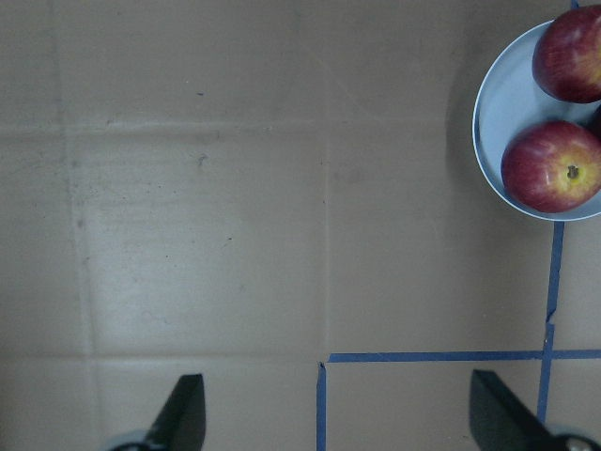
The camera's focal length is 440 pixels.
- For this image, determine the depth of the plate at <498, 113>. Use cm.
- About 41.0 centimetres.
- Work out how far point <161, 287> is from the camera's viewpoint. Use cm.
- I'd say 44.2 centimetres.
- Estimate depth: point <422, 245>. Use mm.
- About 435 millimetres from the camera.
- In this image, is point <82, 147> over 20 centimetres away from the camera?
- Yep.
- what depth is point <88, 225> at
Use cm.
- Estimated at 43.2 centimetres.
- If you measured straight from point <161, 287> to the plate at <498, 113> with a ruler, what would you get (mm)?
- ~368 millimetres
